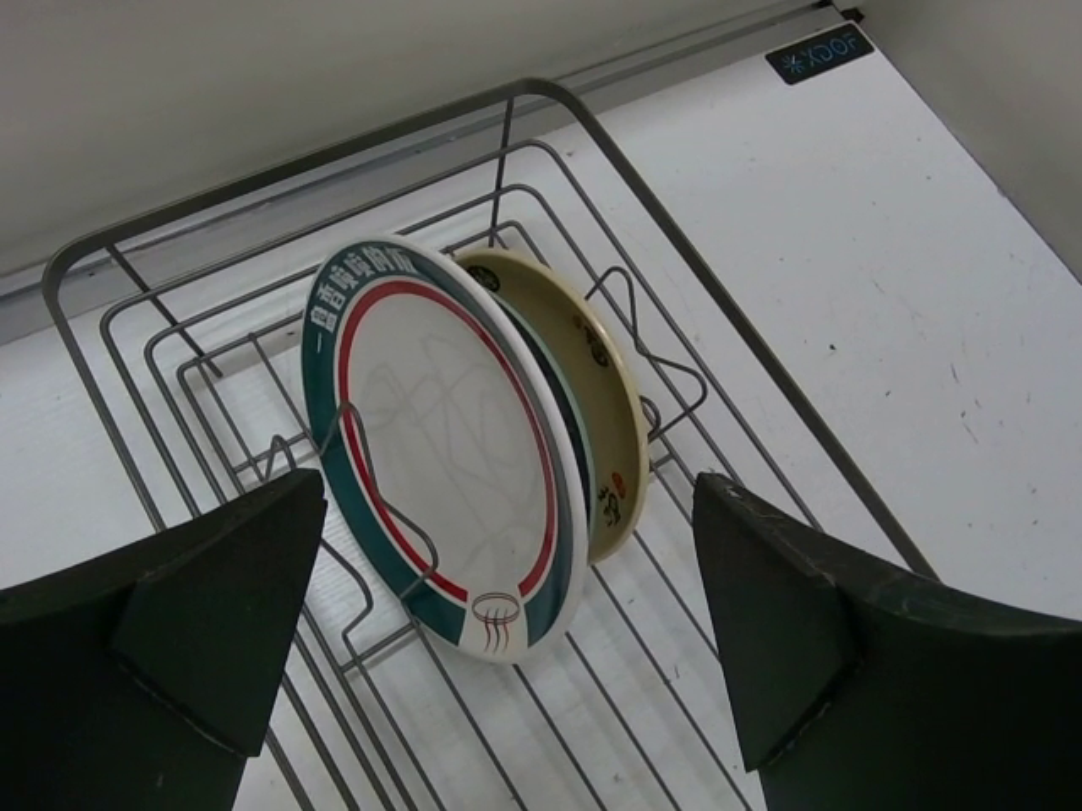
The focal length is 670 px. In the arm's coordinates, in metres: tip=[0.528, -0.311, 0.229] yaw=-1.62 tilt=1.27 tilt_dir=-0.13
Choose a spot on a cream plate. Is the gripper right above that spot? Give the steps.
Cream plate: pixel (594, 382)
Where the gripper would land: (435, 582)
Offset right in the picture ≈ 0.052 m
Offset up in the picture ≈ 0.069 m
Picture right, in the arm's axes = (cos(yaw), sin(yaw)) = (cos(-1.62), sin(-1.62)) = (-0.049, -0.999)
Picture up, in the arm's axes = (-sin(yaw), cos(yaw)) = (0.999, -0.049)
Move = offset right × picture right + offset up × picture up = 0.052 × (-0.049, -0.999) + 0.069 × (0.999, -0.049) = (0.066, -0.055) m
New position = tip + move = (0.528, -0.311) + (0.066, -0.055) = (0.594, -0.366) m
Distance to move = √(0.066² + (-0.055)²) = 0.086 m
Lined up (within 0.02 m)? 0.086 ≥ 0.02, so no
